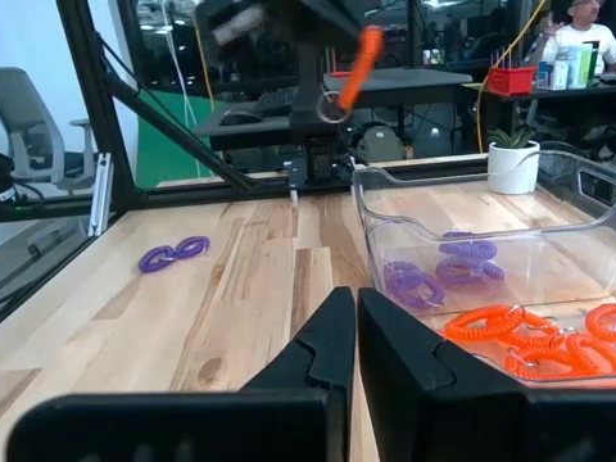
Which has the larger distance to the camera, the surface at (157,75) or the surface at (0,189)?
The surface at (157,75)

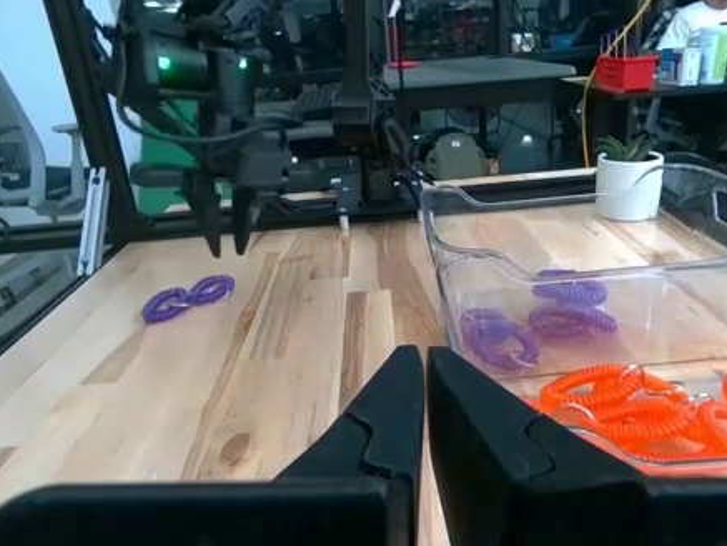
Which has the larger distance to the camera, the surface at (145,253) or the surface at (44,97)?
The surface at (44,97)

